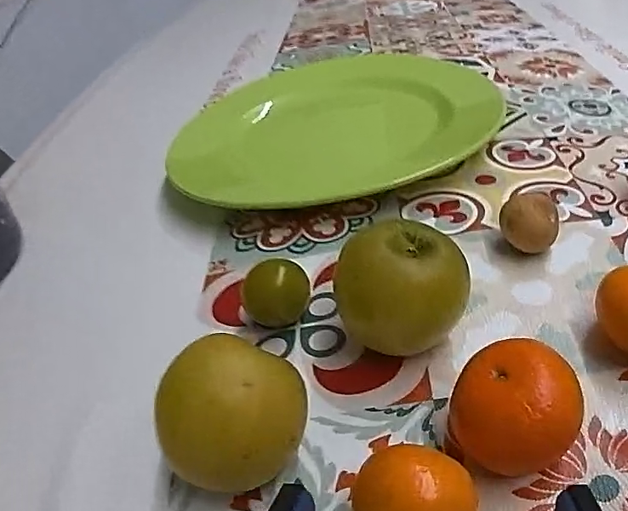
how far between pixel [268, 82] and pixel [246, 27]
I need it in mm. 352 mm
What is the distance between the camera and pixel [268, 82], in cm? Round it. 41 cm
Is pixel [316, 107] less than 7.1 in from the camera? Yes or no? no
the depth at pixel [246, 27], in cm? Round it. 70 cm
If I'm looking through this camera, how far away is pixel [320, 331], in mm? 214 mm
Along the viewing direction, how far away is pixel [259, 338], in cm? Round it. 22 cm
